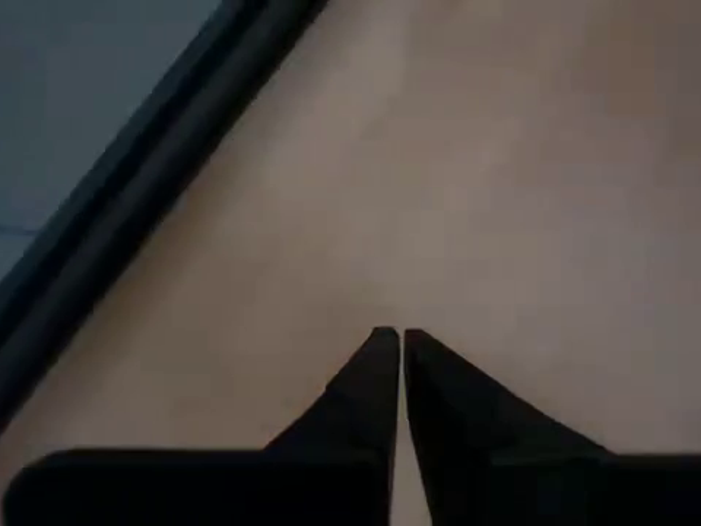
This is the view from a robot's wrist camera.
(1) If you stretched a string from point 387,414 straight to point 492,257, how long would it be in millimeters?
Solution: 110mm
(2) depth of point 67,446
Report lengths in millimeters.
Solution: 154mm
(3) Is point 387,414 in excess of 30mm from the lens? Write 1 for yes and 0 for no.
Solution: 1
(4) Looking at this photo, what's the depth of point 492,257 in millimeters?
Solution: 165mm
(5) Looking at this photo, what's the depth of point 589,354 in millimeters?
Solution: 160mm
